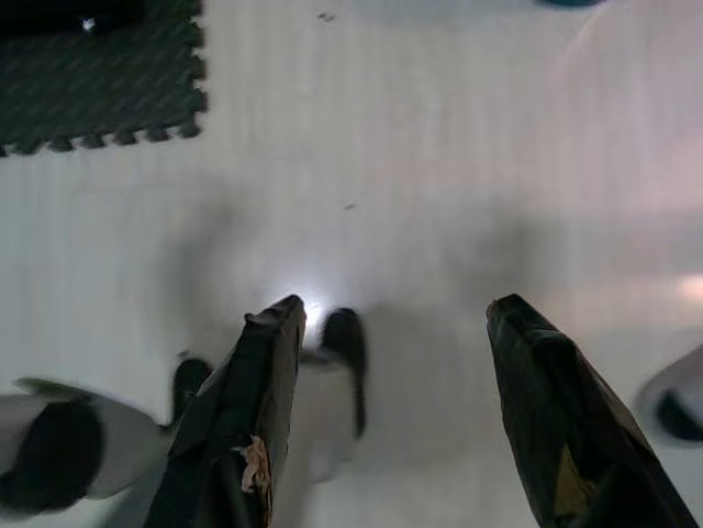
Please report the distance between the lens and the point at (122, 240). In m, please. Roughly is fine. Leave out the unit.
0.67
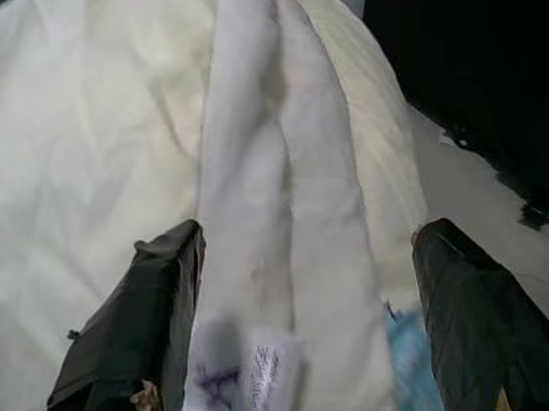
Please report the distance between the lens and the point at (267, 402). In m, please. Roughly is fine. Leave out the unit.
0.18
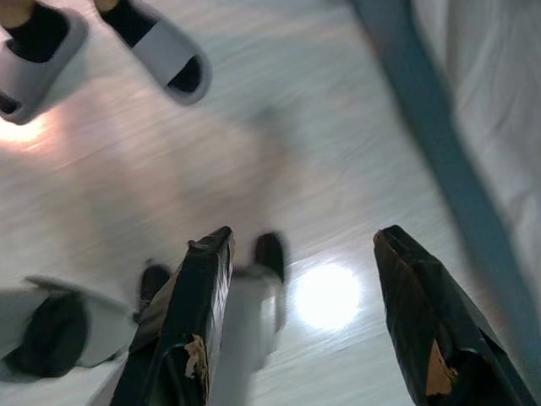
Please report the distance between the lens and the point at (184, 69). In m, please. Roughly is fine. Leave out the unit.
0.67
